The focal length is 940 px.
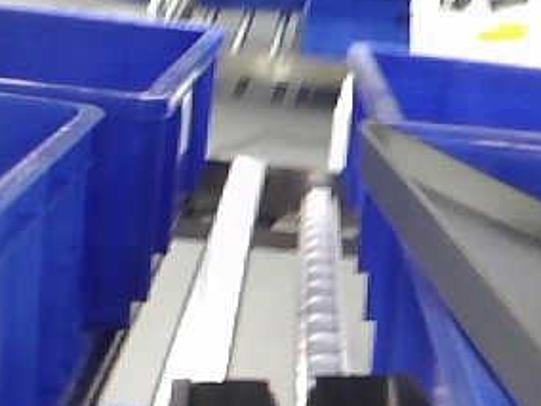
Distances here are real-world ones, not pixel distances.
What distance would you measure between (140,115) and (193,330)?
195 millimetres

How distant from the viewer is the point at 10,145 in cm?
59.0

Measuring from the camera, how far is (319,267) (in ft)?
2.72

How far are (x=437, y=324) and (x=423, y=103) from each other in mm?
572

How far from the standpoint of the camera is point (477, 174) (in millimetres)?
527

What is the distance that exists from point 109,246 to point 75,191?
0.11 meters

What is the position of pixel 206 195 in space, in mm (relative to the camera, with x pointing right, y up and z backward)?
(-63, 8, -928)

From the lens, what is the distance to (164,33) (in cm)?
94.0

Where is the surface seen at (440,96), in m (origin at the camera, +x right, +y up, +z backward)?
(0.171, 0.107, -0.935)

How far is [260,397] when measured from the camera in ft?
0.38

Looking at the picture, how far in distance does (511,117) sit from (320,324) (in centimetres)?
34.6

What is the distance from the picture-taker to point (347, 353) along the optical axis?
0.71 m

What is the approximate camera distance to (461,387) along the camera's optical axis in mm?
318

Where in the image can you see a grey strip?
[534, 311]

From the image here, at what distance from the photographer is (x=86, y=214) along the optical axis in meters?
0.60
